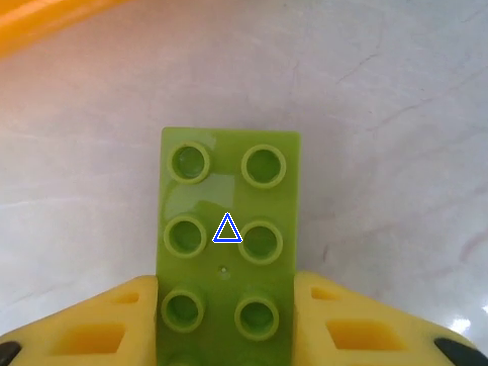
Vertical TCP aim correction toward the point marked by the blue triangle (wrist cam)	up
